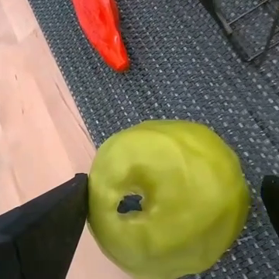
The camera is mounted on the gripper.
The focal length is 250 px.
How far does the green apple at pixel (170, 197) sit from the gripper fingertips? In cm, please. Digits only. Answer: 2.4
